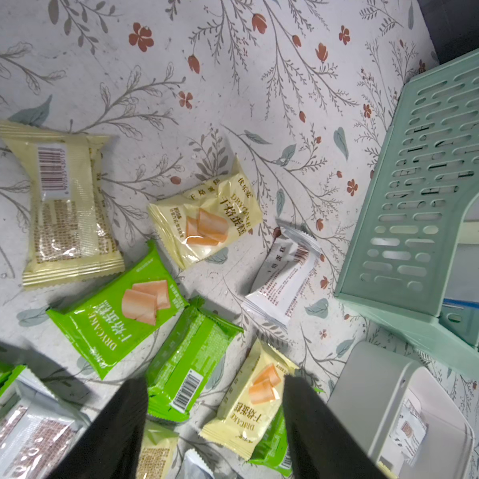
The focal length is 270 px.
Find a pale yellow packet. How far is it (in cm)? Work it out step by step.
Position in the image: (247, 411)
Edges: (230, 387), (275, 414)
Apparent size = sqrt((275 - 230)^2 + (414 - 387)^2) = 52 px
Real size ≈ 4.5 cm
Depth = focal length * real size / apparent size = 270 * 4.5 / 52 = 23.4 cm
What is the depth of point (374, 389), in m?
0.260
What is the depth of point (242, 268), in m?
0.229
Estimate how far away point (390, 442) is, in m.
0.327
